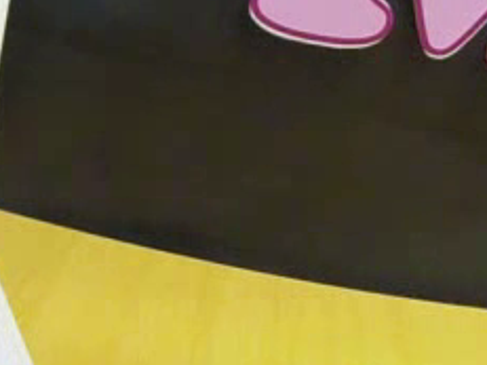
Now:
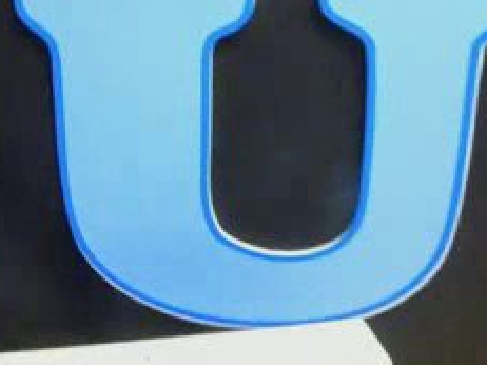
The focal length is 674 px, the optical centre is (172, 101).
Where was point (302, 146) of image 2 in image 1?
out of view
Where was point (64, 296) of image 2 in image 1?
out of view
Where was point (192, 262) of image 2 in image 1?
out of view
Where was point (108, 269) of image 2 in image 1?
out of view
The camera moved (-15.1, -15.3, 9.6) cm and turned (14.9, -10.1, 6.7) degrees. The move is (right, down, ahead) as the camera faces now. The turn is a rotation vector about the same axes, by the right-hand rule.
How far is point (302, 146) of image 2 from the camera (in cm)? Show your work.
Same point in image 1: out of view, so can't triangulate
Depth: about 44.8 cm
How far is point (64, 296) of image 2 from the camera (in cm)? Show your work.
Same point in image 1: out of view, so can't triangulate
Depth: about 53.9 cm
